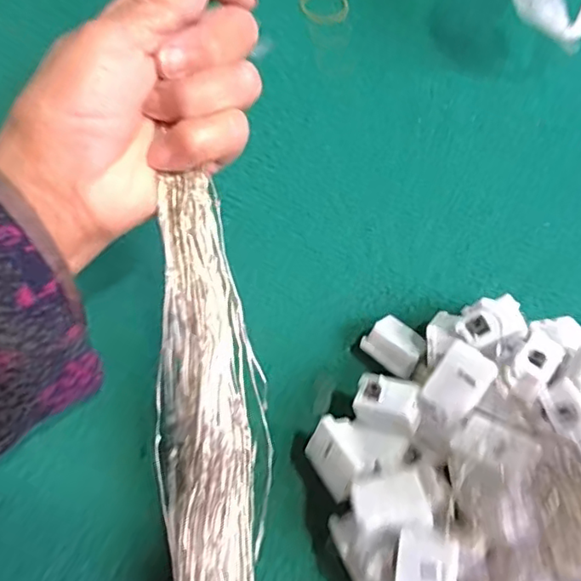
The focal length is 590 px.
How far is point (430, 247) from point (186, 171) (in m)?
0.14

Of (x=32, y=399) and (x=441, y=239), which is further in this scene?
(x=441, y=239)

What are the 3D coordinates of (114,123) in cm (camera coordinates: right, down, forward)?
(-6.4, -6.1, 21.7)

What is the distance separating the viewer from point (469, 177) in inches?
12.53

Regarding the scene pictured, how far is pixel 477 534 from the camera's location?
0.677 ft

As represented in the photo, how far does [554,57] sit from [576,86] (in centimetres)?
2.5

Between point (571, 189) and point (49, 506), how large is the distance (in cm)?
30.0

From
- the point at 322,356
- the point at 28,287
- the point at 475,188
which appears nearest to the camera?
the point at 28,287

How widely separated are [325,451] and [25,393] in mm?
117

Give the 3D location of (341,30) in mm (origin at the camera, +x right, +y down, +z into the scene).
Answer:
(32, -165, 362)

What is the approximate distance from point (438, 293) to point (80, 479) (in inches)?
7.37

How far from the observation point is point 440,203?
0.32 m

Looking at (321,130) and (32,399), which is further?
(321,130)

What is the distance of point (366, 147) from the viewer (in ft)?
1.08

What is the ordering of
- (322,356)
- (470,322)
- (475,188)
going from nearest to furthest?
1. (470,322)
2. (322,356)
3. (475,188)

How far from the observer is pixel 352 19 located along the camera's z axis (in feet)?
1.20

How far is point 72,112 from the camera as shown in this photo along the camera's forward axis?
207mm

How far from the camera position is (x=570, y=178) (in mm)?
314

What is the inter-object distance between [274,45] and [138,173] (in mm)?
171

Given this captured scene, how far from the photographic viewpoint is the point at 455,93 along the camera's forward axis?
339 mm

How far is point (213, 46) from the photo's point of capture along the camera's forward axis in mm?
228

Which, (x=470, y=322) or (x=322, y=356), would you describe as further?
(x=322, y=356)

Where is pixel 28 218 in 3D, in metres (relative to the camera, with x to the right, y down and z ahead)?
(-0.093, -0.026, 0.215)
